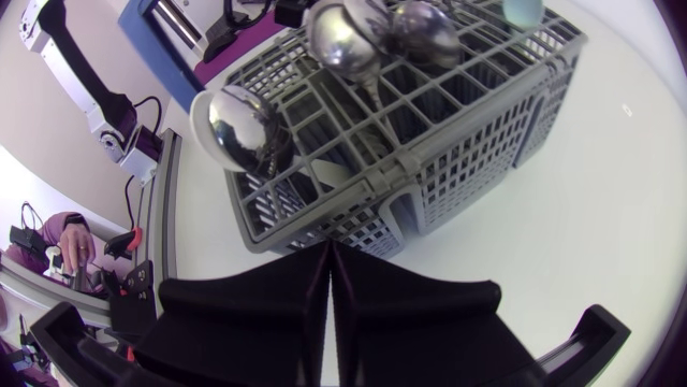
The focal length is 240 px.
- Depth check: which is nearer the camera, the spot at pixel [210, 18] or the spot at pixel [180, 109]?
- It looks like the spot at pixel [180, 109] is nearer.
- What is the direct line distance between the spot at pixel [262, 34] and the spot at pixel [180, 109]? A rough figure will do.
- Best guess: 28cm.
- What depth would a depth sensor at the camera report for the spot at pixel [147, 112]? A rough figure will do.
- Close to 137cm.
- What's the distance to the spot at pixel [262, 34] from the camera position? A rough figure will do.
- Estimated at 51cm.
